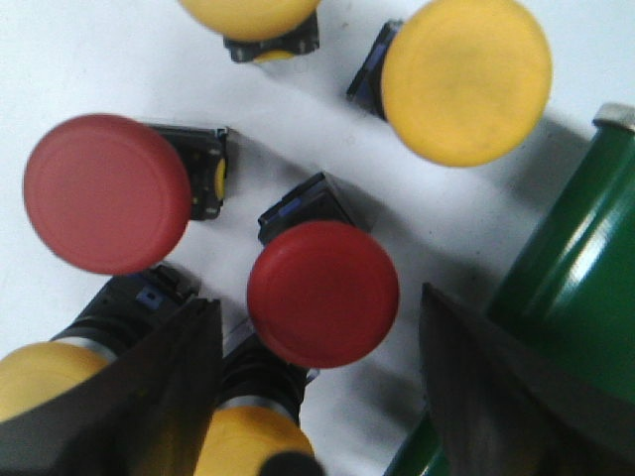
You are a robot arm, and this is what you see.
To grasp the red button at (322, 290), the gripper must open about 3.8 cm.
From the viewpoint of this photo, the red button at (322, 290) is 11.9 cm away.
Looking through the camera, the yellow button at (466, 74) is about 10.9 cm away.
